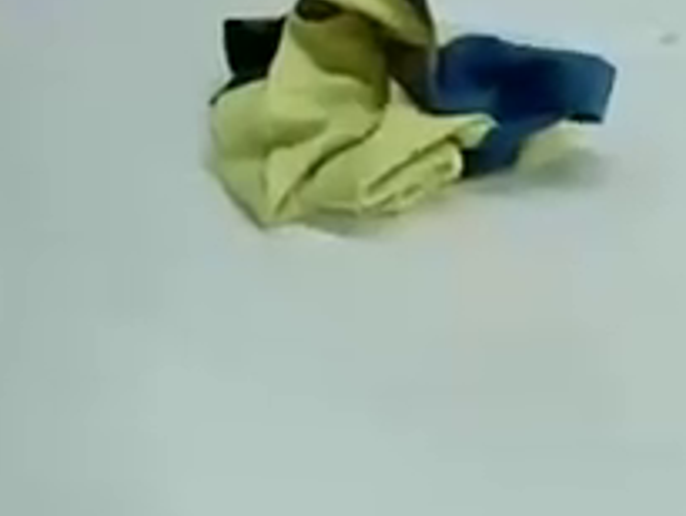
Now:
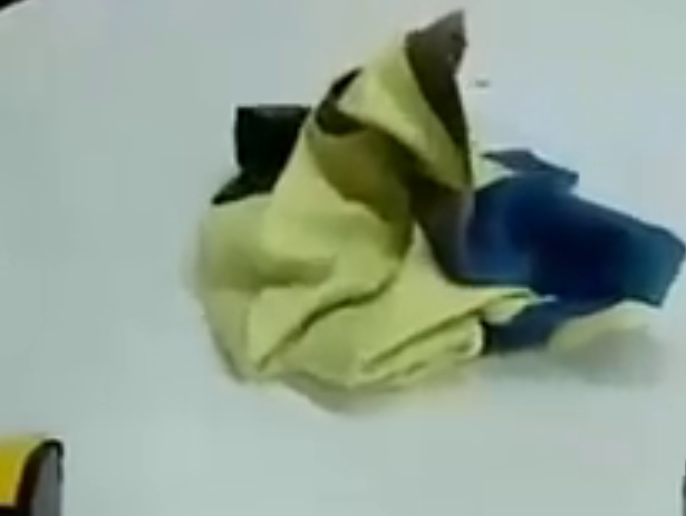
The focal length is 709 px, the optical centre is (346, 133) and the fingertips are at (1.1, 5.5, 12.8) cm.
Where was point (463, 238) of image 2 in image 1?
[433, 82]
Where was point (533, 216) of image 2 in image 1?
[487, 61]
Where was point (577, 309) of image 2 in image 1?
[532, 126]
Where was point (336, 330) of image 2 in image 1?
[339, 168]
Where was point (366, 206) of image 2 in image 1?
[348, 76]
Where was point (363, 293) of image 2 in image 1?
[355, 138]
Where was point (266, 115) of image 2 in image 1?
[249, 26]
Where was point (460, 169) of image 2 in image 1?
[423, 30]
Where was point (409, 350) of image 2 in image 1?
[403, 173]
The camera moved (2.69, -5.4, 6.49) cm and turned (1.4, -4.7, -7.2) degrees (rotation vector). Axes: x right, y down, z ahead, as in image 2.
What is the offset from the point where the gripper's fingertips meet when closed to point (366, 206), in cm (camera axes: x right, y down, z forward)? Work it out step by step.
In image 1: (348, 76)
Lens distortion: small
Without the rotation = (348, 76) rotated by (-1.4, 4.7, 7.2) degrees = (412, 98)
Disparity in y = 98 − 206 = -108 px
Pixels from centre = 98 − 133 = -35 px
Depth = (focal length × move down − pixels from centre × move ahead) ÷ disparity = (709 × (-5.4) − (-35) × 6.49) ÷ (-108) = (-3828.6 − (-227.15)) ÷ (-108) = -3601.45 ÷ (-108) = 33.3 cm
Right of the camera = (x − centre x) × depth ÷ focal length = (366 − 346) × 33.3 ÷ 709 = 0.9 cm
Down from the camera = (y − centre y) × depth ÷ focal length = (206 − 133) × 33.3 ÷ 709 = 3.4 cm
From the fingertips = (right, down, depth) − fingertips = (0.9, 3.4, 33.3) − (1.1, 5.5, 12.8) = (-0.2, -2.1, 20.5) cm
Between the fingers? no
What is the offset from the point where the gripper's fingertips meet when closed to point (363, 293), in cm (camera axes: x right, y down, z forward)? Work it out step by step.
In image 1: (355, 138)
Lens distortion: small
Without the rotation = (355, 138) rotated by (-1.4, 4.7, 7.2) degrees = (411, 160)
Disparity in y = 160 − 293 = -133 px
Pixels from centre = 160 − 133 = 27 px
Depth = (focal length × move down − pixels from centre × move ahead) ÷ disparity = (709 × (-5.4) − 27 × 6.49) ÷ (-133) = (-3828.6 − 175.23) ÷ (-133) = -4003.83 ÷ (-133) = 30.1 cm
Right of the camera = (x − centre x) × depth ÷ focal length = (363 − 346) × 30.1 ÷ 709 = 0.7 cm
Down from the camera = (y − centre y) × depth ÷ focal length = (293 − 133) × 30.1 ÷ 709 = 6.8 cm
From the fingertips = (right, down, depth) − fingertips = (0.7, 6.8, 30.1) − (1.1, 5.5, 12.8) = (-0.4, 1.3, 17.3) cm
Between the fingers? no
